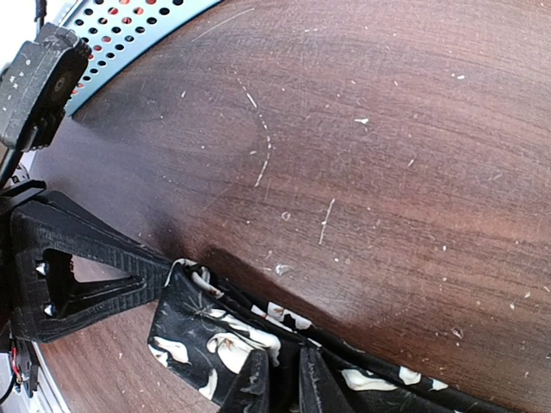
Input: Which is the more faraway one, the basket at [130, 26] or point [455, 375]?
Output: the basket at [130, 26]
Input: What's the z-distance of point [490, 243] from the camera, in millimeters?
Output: approx. 81 millimeters
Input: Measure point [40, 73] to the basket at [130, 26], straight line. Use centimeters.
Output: approx. 15.4 centimeters
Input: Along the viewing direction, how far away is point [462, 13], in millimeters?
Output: approx. 102 millimeters
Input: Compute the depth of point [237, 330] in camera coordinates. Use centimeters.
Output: approx. 9.5 centimeters
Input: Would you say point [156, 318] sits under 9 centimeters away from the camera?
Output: nope
